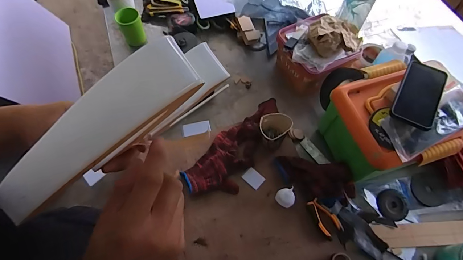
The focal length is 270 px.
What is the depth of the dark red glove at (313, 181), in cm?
68.8
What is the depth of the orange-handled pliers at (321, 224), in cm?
65.6
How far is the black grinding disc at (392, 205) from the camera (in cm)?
68.8
